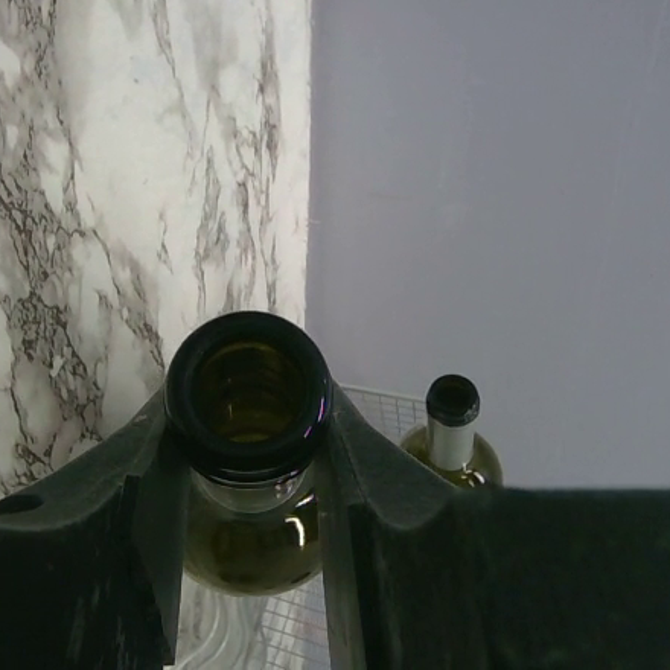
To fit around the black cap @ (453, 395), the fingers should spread 2.7 cm.
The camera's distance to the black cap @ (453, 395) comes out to 32.6 cm.
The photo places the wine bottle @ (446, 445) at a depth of 34.5 cm.
